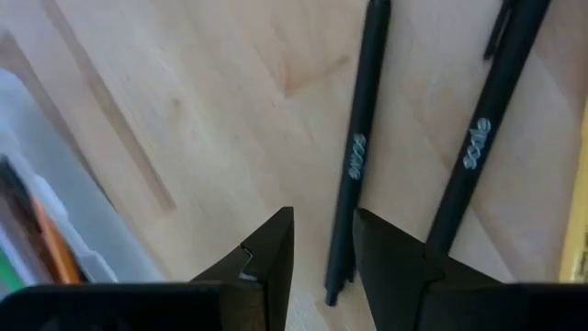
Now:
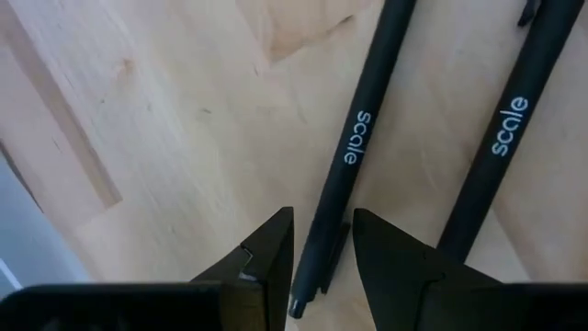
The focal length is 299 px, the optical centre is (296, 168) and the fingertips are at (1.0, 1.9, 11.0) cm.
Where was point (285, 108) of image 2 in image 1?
[298, 132]
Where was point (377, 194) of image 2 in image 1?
[378, 202]
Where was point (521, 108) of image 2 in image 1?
[485, 127]
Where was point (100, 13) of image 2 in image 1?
[156, 66]
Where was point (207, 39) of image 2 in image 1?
[235, 79]
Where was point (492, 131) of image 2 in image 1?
[464, 148]
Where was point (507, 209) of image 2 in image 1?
[485, 211]
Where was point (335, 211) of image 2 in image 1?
[347, 218]
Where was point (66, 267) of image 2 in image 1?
[139, 261]
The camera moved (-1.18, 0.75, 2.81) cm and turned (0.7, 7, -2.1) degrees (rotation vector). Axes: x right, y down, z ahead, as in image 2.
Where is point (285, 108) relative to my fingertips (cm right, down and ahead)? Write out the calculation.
In image 1: (298, 132)
Lens distortion: small
Without the rotation = (298, 132) rotated by (-0.7, -7, 2.1) degrees = (263, 135)
Parallax in y = 135 - 108 = 27 px
Pixels from centre = 135 - 168 = -33 px
Depth = (focal length * move down - pixels from centre * move ahead) / parallax = (299 * 0.75 - (-33) * 2.81) / 27 = (224.25 - (-92.73)) / 27 = 316.98 / 27 = 11.7 cm
Right of the camera = (x - centre x) * depth / focal length = (285 - 296) * 11.7 / 299 = -0.4 cm
Down from the camera = (y - centre y) * depth / focal length = (108 - 168) * 11.7 / 299 = -2.3 cm
Offset = (right, down, depth) - fingertips = (-0.4, -2.3, 11.7) - (1.0, 1.9, 11.0) = (-1.4, -4.2, 0.7) cm
If I closed now, would that point be between the fingertips? no
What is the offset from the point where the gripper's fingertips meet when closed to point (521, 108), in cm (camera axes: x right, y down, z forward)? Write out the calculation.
In image 1: (485, 127)
Lens distortion: small
Without the rotation = (485, 127) rotated by (-0.7, -7, 2.1) degrees = (438, 139)
Parallax in x = 438 - 521 = -83 px
Pixels from centre = 438 - 296 = 142 px
Depth = (focal length * move right - pixels from centre * move ahead) / parallax = (299 * (-1.18) - 142 * 2.81) / (-83) = (-352.82 - 399.02) / (-83) = -751.84 / (-83) = 9.1 cm
Right of the camera = (x - centre x) * depth / focal length = (521 - 296) * 9.1 / 299 = 6.8 cm
Down from the camera = (y - centre y) * depth / focal length = (108 - 168) * 9.1 / 299 = -1.8 cm
Offset = (right, down, depth) - fingertips = (6.8, -1.8, 9.1) - (1.0, 1.9, 11.0) = (5.8, -3.7, -1.9) cm
If I closed now, would that point be between the fingertips? no
